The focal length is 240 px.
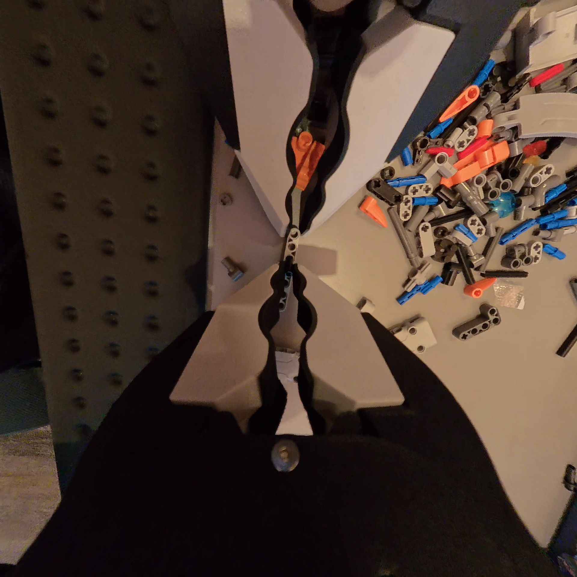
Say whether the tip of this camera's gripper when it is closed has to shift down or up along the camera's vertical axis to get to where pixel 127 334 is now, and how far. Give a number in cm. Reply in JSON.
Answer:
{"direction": "down", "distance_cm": 4.4}

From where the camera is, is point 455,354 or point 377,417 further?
point 455,354

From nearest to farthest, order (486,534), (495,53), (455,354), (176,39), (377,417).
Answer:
(486,534) < (377,417) < (176,39) < (495,53) < (455,354)

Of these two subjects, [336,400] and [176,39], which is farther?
[176,39]

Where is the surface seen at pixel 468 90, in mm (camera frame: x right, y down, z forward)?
(100, -110, 135)

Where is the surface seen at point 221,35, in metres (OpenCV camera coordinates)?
(-0.019, -0.069, 0.067)

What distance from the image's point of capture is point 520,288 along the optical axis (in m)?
0.172

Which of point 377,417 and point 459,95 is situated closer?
point 377,417

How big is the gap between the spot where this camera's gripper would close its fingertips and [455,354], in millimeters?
149

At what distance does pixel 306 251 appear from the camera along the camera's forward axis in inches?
6.41

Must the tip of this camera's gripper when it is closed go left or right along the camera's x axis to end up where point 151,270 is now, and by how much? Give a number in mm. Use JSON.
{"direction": "left", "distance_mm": 81}

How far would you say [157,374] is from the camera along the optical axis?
0.070 meters

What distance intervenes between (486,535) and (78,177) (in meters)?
0.194

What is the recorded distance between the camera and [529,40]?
0.125 m

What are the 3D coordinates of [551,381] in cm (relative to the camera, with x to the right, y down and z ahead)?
(21.4, 7.5, 19.7)

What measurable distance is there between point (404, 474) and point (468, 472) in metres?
0.016

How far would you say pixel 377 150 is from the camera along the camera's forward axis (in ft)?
0.317

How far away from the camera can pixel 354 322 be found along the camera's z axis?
8.9cm

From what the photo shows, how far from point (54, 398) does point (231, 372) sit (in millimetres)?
172

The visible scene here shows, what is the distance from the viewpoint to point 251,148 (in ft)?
0.308

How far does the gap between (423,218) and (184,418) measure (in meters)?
0.167

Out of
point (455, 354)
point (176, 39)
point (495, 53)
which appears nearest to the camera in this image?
point (176, 39)

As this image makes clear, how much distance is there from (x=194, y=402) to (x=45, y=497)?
1749 millimetres

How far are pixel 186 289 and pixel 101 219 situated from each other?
5.8 centimetres

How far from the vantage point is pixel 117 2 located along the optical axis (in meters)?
0.109

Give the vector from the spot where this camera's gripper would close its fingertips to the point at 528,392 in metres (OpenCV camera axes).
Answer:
(0.197, 0.101, 0.047)

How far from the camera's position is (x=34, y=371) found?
0.892 feet
